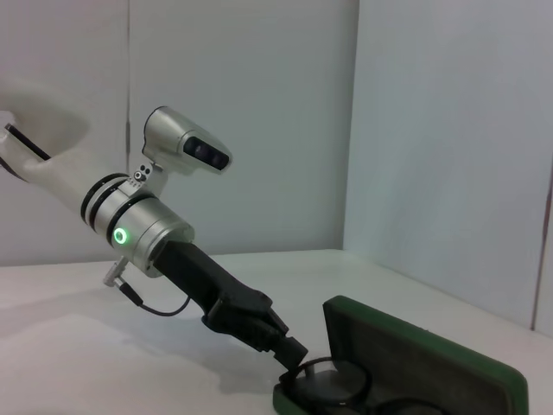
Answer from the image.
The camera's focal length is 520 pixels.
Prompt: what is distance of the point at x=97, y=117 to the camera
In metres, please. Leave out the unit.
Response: 0.682

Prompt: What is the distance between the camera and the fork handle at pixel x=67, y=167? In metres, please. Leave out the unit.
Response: Not visible.

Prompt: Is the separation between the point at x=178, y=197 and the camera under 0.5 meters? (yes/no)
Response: No.

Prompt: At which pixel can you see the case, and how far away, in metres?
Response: x=414, y=358, 0.344 meters

